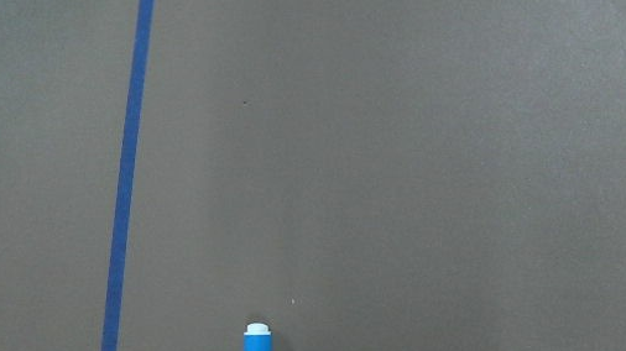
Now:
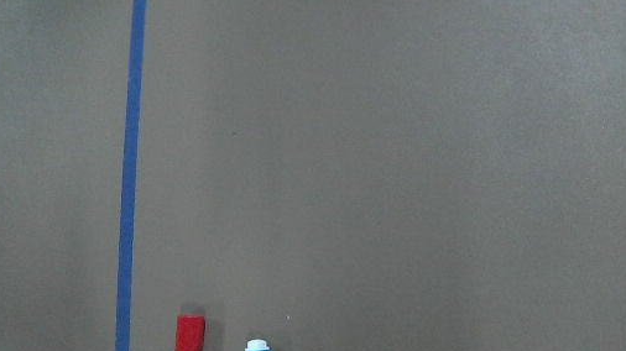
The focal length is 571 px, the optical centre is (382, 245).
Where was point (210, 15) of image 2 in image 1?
out of view
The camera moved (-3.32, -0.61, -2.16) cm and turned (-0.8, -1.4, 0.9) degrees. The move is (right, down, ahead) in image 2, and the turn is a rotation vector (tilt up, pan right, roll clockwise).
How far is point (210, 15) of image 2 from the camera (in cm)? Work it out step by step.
In image 1: out of view, so can't triangulate
Depth by eye ≈ 39.6 cm
